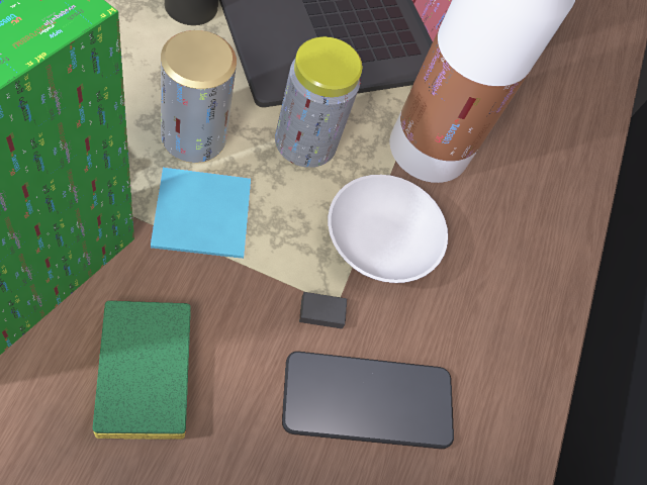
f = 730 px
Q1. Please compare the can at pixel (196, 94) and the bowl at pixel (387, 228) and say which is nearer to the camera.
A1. Comparing the can at pixel (196, 94) and the bowl at pixel (387, 228), the smaller distance from the camera belongs to the can.

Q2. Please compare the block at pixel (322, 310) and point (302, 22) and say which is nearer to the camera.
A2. Comparing the block at pixel (322, 310) and point (302, 22), the smaller distance from the camera belongs to the block at pixel (322, 310).

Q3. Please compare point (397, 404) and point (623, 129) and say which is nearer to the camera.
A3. Comparing point (397, 404) and point (623, 129), the smaller distance from the camera belongs to point (397, 404).

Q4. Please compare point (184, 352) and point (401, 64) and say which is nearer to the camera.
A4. Comparing point (184, 352) and point (401, 64), the smaller distance from the camera belongs to point (184, 352).

